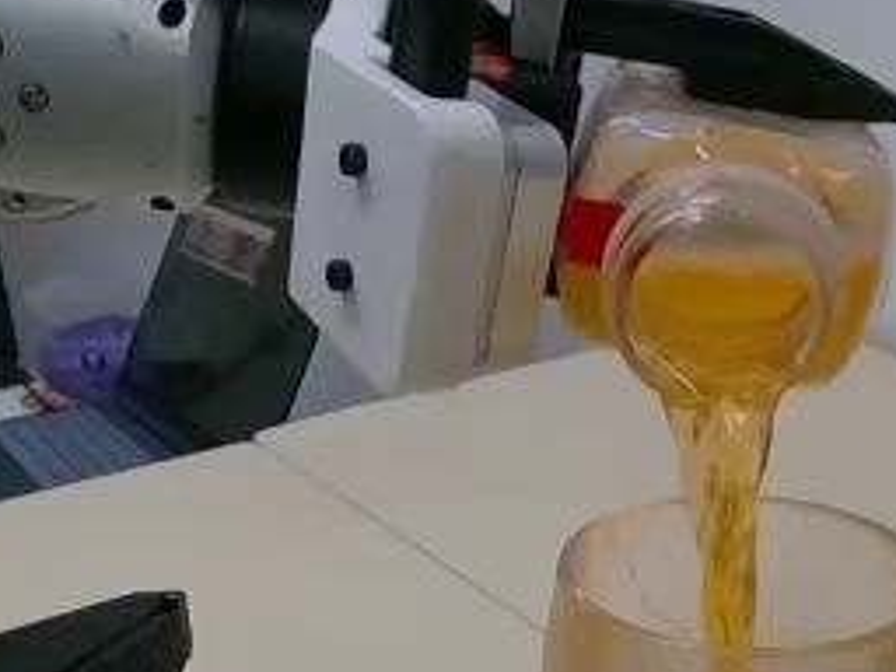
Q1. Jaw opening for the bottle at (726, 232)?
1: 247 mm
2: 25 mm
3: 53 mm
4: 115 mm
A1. 3

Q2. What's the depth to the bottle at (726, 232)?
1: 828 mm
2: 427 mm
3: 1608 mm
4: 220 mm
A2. 4

